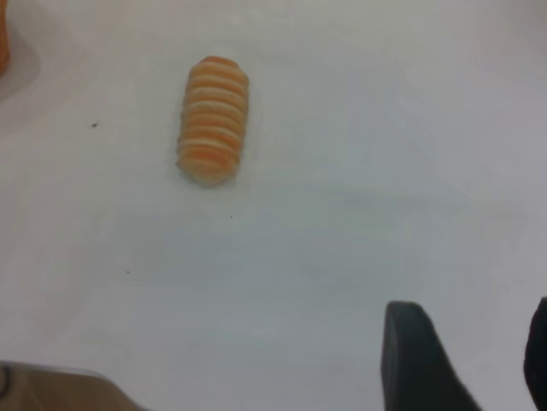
(1) From the camera, how far is the surface at 193,204?
Solution: About 19.4 in
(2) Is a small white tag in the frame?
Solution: No
(3) At which pixel can you see the long bread, and how far away, in inches?
Solution: 212,120, 19.4 in
